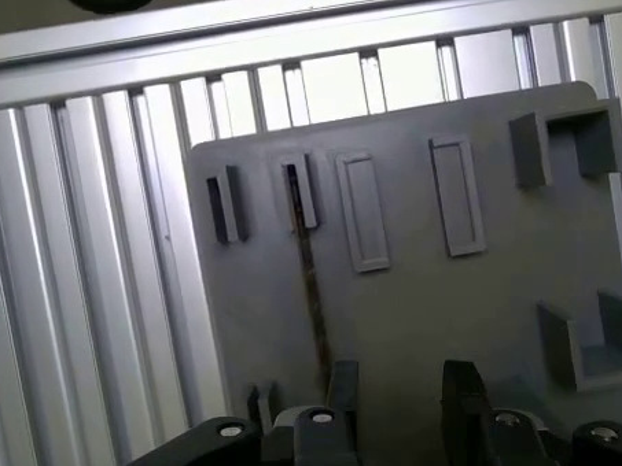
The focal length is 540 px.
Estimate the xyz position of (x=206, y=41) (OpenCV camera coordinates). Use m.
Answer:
(-0.053, -0.098, 0.279)

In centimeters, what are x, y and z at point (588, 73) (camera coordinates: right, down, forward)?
(14.2, -8.2, 26.3)

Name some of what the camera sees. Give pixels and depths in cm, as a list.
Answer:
- grey plastic tray (412, 292): 26.9 cm

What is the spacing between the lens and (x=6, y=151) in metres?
0.285

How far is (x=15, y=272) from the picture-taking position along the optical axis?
11.41 inches

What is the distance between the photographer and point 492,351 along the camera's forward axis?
0.269m

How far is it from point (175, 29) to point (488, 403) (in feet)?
0.769

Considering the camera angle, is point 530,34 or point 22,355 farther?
point 22,355

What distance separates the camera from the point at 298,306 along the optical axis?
27.4cm

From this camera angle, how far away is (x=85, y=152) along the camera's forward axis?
282mm

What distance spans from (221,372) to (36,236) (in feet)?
0.383

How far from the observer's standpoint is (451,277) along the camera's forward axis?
267 mm

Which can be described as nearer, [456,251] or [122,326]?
[456,251]

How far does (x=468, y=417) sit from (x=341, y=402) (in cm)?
2.9

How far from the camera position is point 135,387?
0.951 feet

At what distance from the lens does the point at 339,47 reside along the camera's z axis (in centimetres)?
27.1

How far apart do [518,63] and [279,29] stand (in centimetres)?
12.4

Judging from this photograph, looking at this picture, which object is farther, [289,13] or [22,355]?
[22,355]
